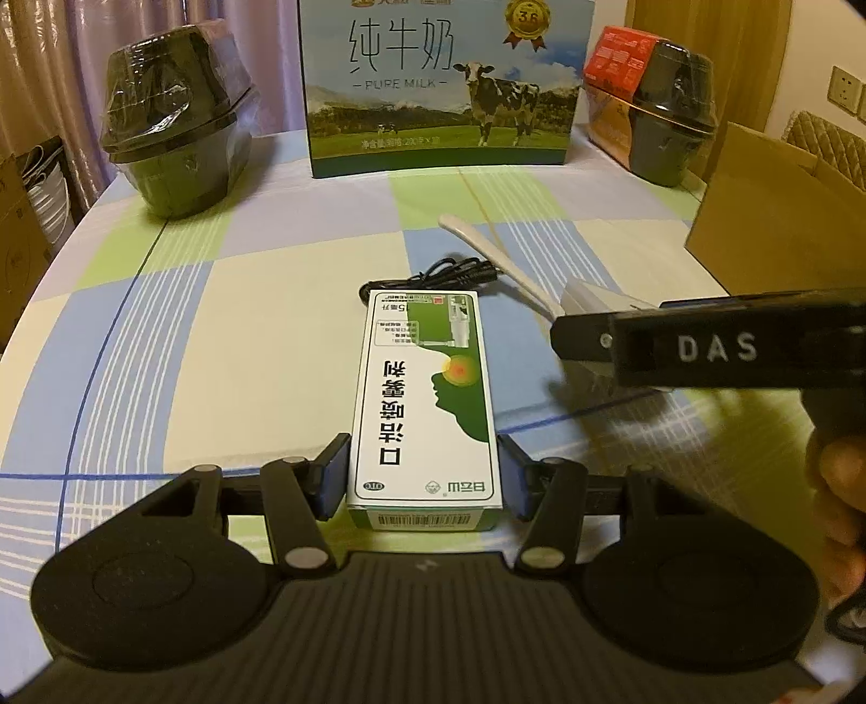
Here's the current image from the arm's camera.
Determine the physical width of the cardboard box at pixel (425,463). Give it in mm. 52 millimeters or so.
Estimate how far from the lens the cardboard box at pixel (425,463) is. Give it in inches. Approximately 5 inches.
